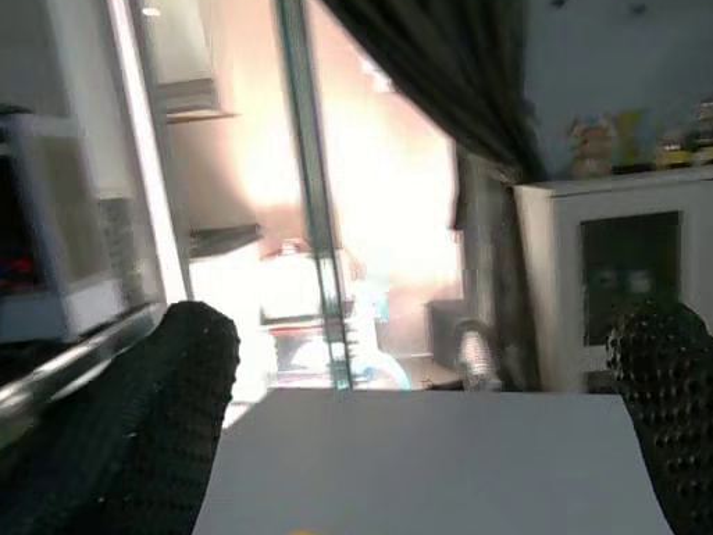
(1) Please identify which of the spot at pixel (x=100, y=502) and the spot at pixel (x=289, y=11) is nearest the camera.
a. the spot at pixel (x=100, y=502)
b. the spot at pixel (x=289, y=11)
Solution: a
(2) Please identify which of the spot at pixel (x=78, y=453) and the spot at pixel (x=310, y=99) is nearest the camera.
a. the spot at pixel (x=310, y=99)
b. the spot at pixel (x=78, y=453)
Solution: b
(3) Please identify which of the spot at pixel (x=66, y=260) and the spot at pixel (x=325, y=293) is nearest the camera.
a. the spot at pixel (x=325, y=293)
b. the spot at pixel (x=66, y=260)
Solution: b
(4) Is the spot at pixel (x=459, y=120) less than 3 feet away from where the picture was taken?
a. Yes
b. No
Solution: b
